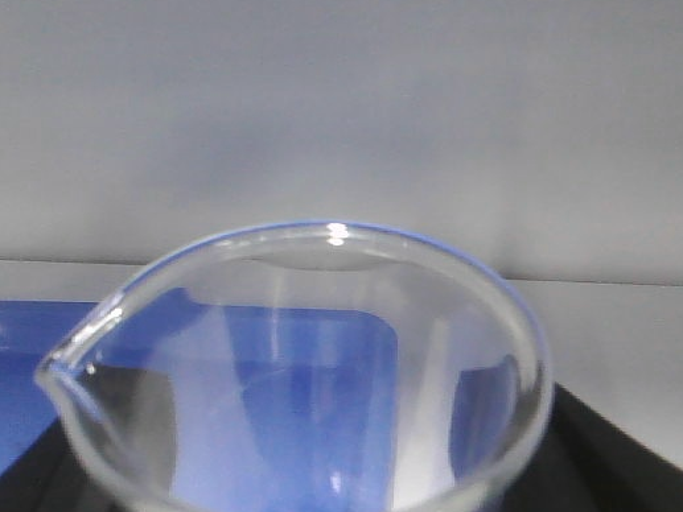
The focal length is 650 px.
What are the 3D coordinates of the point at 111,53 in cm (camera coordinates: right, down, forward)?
(-17.5, -15.5, 49.0)

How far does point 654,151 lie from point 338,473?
0.310 m

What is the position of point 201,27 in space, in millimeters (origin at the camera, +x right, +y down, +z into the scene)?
(-101, -166, 467)

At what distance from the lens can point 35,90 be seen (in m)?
0.518

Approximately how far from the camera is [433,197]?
500mm

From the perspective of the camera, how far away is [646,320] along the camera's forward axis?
456 millimetres

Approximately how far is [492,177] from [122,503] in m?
0.437

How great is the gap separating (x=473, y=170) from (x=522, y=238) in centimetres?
6.6

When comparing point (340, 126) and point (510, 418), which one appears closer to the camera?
point (510, 418)

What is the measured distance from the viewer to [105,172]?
543mm

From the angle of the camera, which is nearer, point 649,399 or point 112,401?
point 112,401

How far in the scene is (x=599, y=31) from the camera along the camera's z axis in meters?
0.426

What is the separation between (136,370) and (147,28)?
42.5cm

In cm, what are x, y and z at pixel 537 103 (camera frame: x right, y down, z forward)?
(13.4, -10.5, 45.4)

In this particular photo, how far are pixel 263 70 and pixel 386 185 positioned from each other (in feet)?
0.413

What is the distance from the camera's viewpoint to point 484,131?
47.0 centimetres

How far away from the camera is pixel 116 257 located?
0.583 metres

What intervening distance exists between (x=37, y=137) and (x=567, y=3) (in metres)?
0.419

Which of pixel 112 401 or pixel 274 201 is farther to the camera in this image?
pixel 274 201

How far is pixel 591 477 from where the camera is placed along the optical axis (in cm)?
8.4

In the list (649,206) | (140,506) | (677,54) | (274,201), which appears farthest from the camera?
(274,201)

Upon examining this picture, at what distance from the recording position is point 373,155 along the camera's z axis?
492 millimetres

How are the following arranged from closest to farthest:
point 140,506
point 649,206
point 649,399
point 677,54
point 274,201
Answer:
point 140,506 → point 649,399 → point 677,54 → point 649,206 → point 274,201
